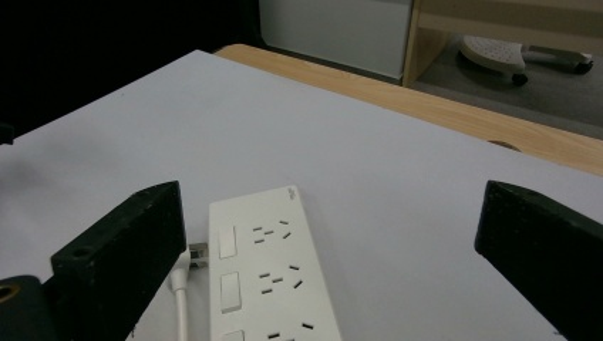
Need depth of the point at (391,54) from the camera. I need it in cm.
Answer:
Depth: 141.8 cm.
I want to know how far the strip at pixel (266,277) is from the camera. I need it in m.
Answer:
It's roughly 0.231 m from the lens.
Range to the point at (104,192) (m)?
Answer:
Maybe 0.344 m.
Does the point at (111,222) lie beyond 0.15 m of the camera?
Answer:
no
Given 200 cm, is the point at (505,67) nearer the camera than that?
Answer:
yes
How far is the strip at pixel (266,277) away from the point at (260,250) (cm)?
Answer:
It comes to 2.4 cm.
